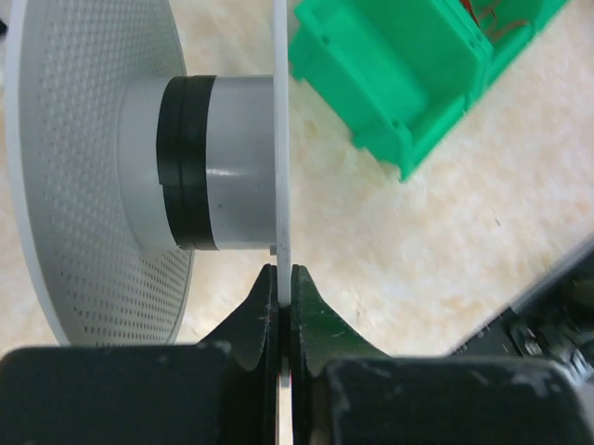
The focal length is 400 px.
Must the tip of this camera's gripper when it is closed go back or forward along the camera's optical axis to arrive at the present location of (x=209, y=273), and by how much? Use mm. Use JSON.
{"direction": "forward", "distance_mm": 215}

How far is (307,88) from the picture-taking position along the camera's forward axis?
0.401 m

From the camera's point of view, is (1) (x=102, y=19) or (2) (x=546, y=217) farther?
(2) (x=546, y=217)

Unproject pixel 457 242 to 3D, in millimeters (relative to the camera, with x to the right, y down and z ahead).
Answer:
(174, 22, 440)

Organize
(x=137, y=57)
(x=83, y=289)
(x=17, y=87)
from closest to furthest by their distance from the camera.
(x=17, y=87)
(x=83, y=289)
(x=137, y=57)

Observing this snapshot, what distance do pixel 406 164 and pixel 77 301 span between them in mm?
309

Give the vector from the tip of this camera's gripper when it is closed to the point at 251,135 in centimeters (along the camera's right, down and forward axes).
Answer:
(-1.3, -5.1, -0.2)

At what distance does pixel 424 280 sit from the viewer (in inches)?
16.79

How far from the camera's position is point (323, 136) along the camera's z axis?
40.3 cm

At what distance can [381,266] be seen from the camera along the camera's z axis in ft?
1.356

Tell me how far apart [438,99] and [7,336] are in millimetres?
461

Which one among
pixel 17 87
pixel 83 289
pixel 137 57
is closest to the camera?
pixel 17 87

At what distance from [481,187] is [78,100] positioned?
42.8cm

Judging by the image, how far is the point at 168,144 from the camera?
0.492 feet

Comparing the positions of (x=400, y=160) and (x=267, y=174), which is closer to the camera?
(x=267, y=174)

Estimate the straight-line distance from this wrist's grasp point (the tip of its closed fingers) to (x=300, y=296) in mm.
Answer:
34

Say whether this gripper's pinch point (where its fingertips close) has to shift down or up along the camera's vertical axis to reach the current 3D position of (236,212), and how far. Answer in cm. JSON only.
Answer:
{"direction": "up", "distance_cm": 2.3}

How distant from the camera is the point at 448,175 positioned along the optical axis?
0.442 m

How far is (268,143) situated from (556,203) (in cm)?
46.4

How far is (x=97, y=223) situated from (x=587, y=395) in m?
0.571

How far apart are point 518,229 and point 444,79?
0.194 meters

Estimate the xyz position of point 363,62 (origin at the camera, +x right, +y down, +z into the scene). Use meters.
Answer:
(0.069, -0.166, 0.416)

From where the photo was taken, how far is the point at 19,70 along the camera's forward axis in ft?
0.340

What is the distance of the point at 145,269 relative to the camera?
17.8 cm

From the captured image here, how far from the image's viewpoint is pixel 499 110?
46.6 cm

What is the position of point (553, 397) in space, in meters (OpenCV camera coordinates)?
(0.022, 0.015, 0.034)

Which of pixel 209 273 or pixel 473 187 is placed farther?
pixel 473 187
